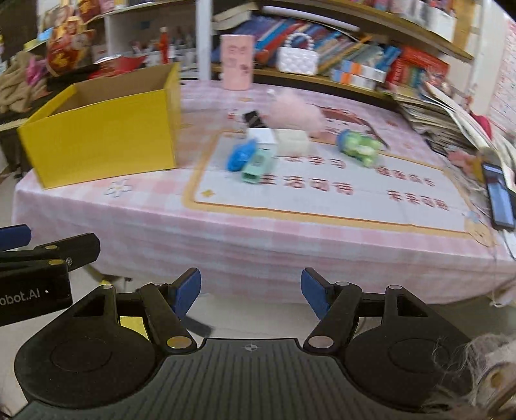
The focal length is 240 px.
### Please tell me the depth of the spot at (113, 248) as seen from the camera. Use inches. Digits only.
12.8

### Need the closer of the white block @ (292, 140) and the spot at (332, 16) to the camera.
white block @ (292, 140)

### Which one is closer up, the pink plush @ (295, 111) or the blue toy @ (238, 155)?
blue toy

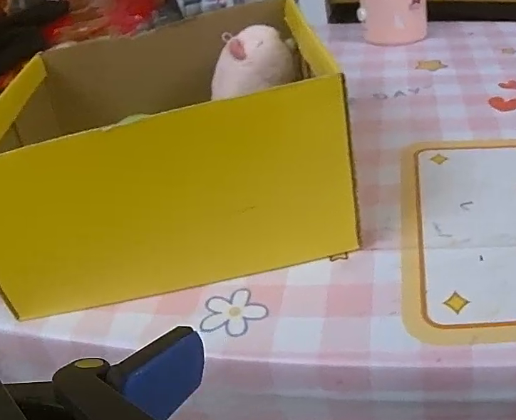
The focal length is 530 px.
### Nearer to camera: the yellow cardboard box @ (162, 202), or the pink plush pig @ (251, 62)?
yellow cardboard box

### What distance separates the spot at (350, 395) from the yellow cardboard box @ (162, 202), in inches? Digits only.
5.8

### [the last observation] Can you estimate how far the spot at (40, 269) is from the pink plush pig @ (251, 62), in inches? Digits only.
8.3

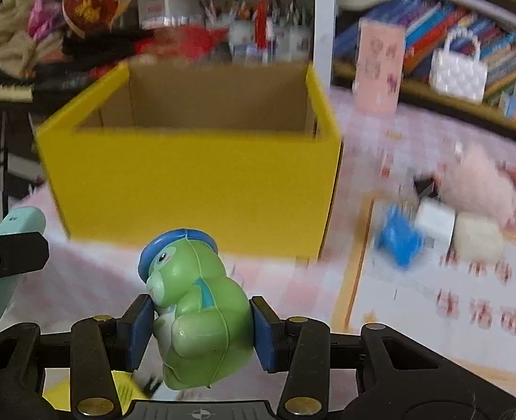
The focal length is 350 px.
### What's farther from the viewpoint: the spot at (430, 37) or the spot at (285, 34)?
spot at (285, 34)

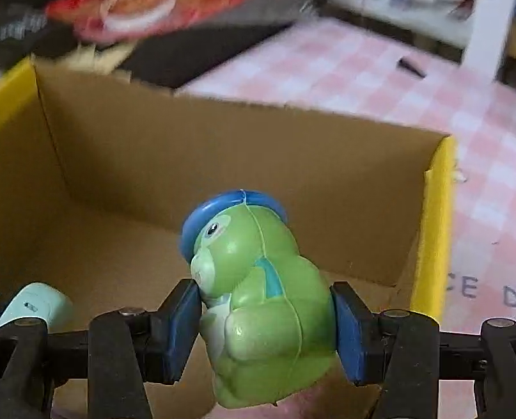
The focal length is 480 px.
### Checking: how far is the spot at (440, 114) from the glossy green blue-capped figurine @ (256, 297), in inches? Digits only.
13.9

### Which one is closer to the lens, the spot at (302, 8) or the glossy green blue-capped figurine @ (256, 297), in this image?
glossy green blue-capped figurine @ (256, 297)

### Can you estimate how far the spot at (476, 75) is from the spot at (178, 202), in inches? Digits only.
14.4

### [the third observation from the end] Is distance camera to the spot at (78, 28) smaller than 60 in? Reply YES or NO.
YES

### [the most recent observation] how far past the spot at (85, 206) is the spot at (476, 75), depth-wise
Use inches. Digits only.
5.6

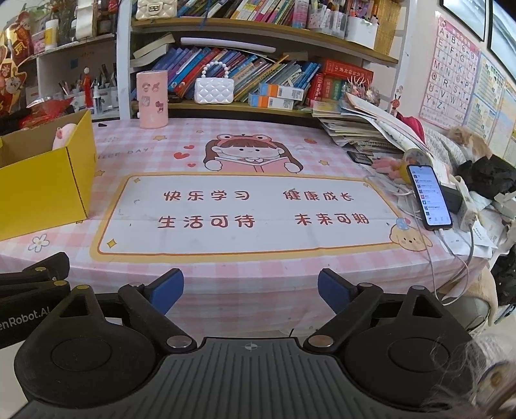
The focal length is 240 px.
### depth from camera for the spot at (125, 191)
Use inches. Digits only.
14.4

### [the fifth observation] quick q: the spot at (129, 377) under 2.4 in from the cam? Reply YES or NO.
YES

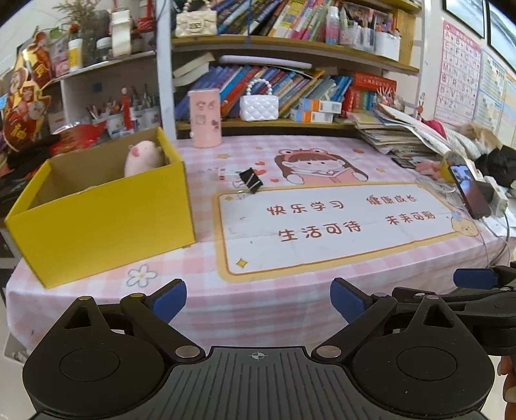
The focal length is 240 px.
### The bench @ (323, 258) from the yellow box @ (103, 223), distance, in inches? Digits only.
10.8

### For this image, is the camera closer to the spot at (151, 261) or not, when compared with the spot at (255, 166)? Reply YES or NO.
YES

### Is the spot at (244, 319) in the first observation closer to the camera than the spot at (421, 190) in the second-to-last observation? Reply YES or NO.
NO

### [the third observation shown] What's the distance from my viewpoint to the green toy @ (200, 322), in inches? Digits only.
4.5

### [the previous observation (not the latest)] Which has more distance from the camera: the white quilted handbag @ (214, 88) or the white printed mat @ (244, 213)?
white quilted handbag

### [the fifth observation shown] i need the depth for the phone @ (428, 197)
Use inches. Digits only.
16.0

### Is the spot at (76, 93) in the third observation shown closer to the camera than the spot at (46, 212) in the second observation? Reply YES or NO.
NO

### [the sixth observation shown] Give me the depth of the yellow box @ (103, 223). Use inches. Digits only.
9.2

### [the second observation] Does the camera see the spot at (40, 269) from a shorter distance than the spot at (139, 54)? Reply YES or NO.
YES

